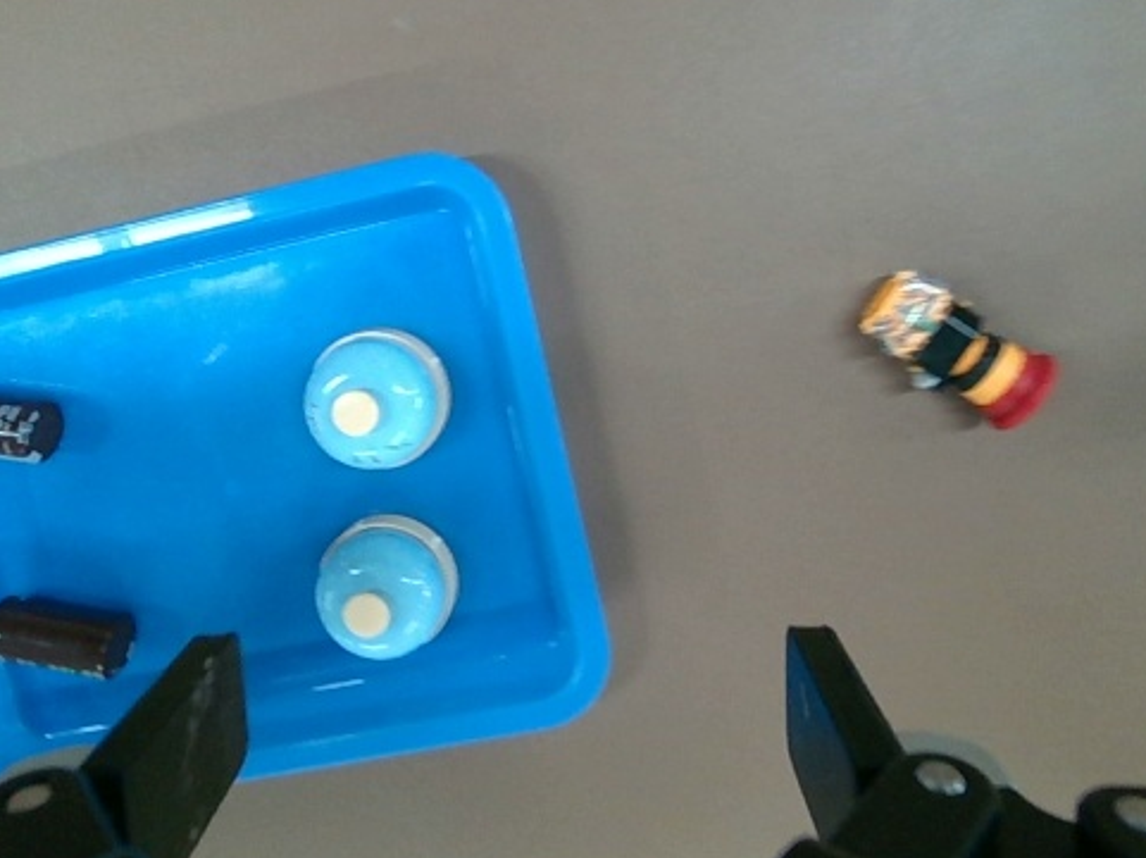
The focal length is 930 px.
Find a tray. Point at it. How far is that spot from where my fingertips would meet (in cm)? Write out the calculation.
Where the fingertips would meet: pixel (514, 647), depth ≈ 16.4 cm
Tray: pixel (184, 508), depth ≈ 44.6 cm
Ahead = object depth - fingertip depth = 44.6 - 16.4 = 28.2 cm
Right of the fingertips ≈ -17.9 cm
Down from the fingertips ≈ 3.6 cm
Straight-line distance = √(ahead² + right² + down²) = √(28.2² + (-17.9)² + 3.6²) = 33.6 cm
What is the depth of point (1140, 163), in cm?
39.9
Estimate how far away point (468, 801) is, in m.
0.46
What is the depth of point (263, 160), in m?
0.43
